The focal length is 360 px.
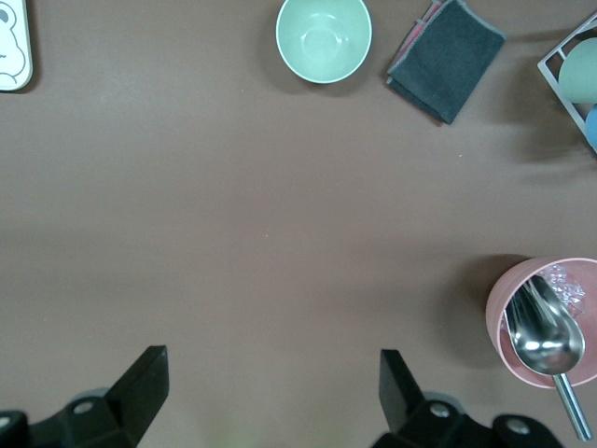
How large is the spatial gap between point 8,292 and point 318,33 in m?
0.599

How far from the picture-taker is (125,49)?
0.491 meters

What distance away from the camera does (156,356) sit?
0.138 meters

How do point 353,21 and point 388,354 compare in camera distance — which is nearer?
point 388,354

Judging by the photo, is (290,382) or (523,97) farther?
(290,382)

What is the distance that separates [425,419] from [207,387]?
0.567 metres

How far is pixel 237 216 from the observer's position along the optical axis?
540 millimetres

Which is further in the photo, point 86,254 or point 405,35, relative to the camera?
point 86,254

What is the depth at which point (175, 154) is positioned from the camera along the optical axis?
20.46 inches

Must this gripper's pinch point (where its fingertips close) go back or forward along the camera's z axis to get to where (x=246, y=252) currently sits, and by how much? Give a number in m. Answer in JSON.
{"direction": "forward", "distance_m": 0.387}

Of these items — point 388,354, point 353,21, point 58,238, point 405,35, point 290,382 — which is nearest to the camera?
point 388,354

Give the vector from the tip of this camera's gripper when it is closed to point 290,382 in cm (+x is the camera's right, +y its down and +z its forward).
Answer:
(-0.6, 19.9, 43.1)

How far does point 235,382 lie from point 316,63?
1.662 ft

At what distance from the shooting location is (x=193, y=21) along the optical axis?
488mm

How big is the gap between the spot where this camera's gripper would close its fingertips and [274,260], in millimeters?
392

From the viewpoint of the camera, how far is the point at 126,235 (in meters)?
0.539

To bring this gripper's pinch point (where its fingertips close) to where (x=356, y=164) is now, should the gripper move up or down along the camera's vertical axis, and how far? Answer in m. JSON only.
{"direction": "up", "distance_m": 0.149}

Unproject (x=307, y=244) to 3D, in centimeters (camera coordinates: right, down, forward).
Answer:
(1.0, 2.8, 55.2)

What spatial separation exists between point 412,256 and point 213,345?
1.138ft

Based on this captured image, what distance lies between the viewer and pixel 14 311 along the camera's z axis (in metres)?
0.554

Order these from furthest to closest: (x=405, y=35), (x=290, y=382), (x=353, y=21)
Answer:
(x=290, y=382) → (x=405, y=35) → (x=353, y=21)

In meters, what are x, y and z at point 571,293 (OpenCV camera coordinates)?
(0.412, 0.104, 0.544)

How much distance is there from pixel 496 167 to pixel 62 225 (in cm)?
65.6

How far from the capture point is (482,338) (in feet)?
1.939

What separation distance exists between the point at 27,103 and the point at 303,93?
0.386m

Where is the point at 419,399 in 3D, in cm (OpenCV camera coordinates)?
(3.8, 5.5, 11.4)

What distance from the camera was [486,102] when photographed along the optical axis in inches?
20.57
